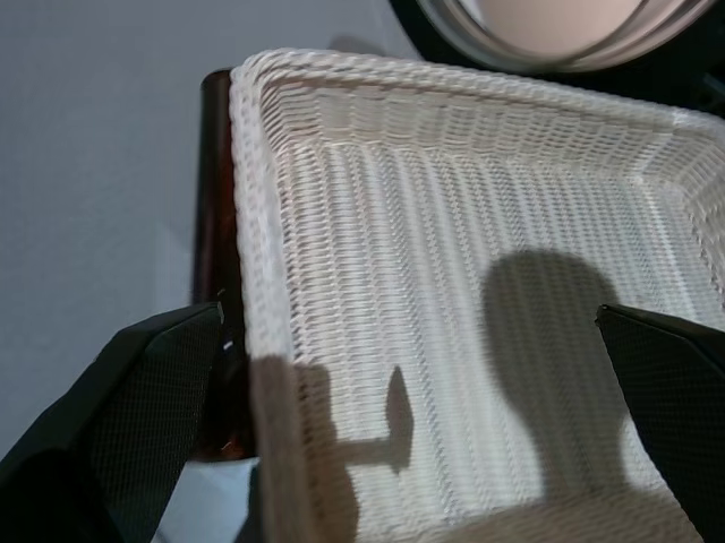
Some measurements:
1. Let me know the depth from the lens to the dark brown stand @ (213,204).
Approx. 11.9 inches.
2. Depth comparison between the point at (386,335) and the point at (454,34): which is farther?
The point at (454,34).
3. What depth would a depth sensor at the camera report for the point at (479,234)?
Approx. 13.1 inches.
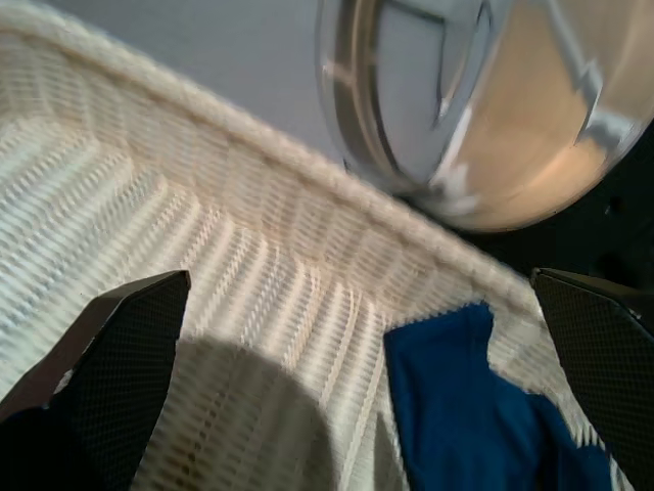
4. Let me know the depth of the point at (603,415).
Approx. 3.2 inches.
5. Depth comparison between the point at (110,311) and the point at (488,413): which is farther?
The point at (488,413).
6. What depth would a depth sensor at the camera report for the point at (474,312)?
Approx. 10.2 inches.
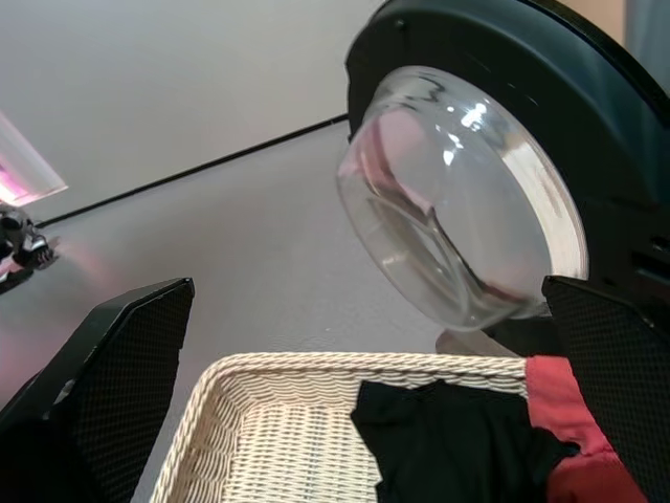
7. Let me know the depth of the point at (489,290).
Approx. 14.5 inches.
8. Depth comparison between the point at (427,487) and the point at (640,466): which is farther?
The point at (427,487).
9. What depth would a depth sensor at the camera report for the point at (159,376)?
Approx. 3.4 inches.
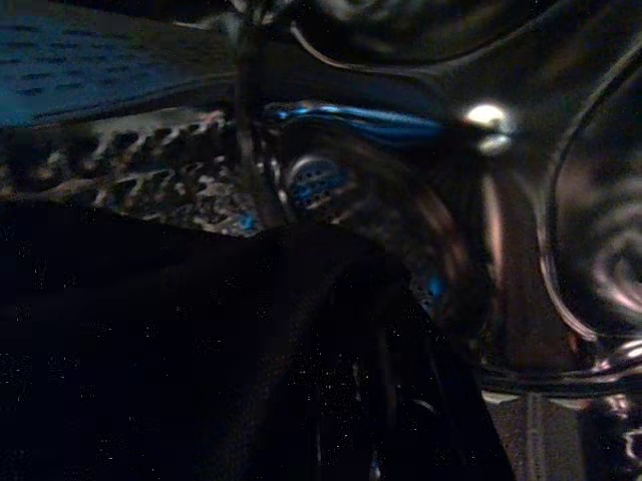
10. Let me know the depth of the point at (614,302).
Approx. 12.4 inches.
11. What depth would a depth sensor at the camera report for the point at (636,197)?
Approx. 11.3 inches.
